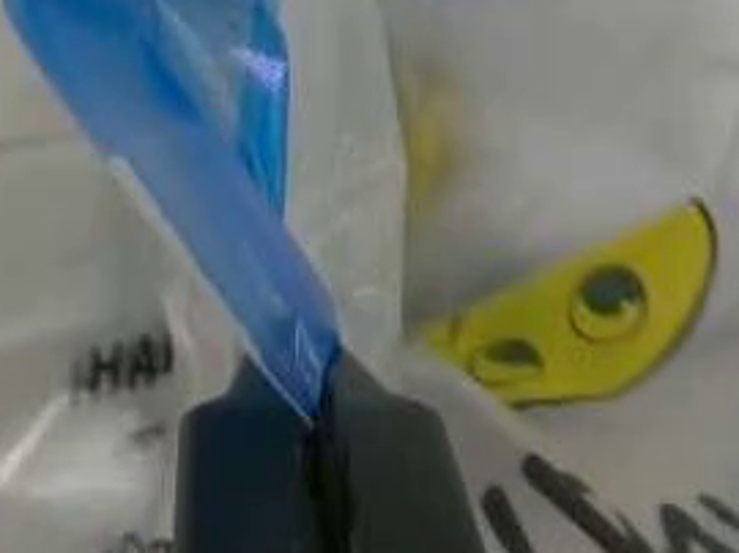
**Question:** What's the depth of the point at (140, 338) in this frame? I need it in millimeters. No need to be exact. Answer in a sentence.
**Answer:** In this image, the depth of the point at (140, 338) is roughly 362 mm.

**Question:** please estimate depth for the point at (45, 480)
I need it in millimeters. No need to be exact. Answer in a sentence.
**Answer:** The camera depth at the point at (45, 480) is 350 mm.

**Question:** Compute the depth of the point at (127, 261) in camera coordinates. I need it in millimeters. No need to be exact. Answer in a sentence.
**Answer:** The point at (127, 261) appears at a camera distance of 353 mm.

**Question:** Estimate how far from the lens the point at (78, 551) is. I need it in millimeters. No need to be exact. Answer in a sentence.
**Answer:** The range from the camera to the point at (78, 551) is 362 mm.

